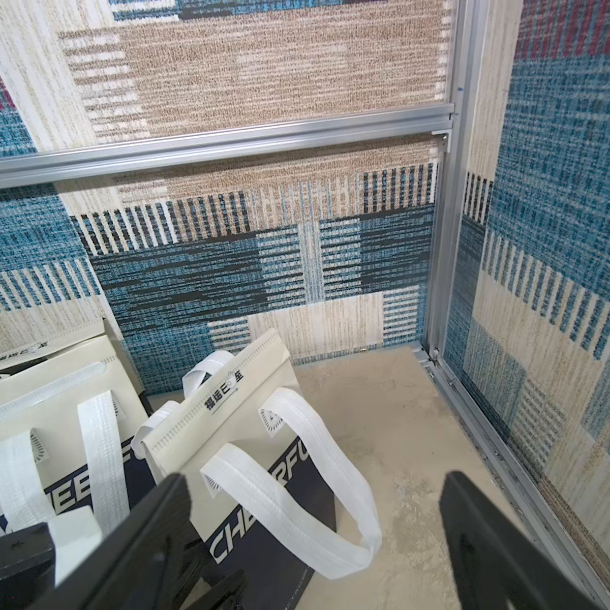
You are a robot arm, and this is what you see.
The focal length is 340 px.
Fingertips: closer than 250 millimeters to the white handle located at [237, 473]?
Yes
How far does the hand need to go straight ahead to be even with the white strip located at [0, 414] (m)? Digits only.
0.129
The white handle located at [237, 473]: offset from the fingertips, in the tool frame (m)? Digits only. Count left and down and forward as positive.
[0.056, 0.121, 0.104]
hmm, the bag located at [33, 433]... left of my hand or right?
left
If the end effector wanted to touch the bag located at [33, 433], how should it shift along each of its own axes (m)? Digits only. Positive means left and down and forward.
[0.220, 0.116, 0.131]
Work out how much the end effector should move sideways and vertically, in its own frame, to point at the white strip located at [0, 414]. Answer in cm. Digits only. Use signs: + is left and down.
[23.6, 9.6]
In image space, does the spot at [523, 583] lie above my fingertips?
No
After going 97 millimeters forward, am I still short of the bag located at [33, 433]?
Yes
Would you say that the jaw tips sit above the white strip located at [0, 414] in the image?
No
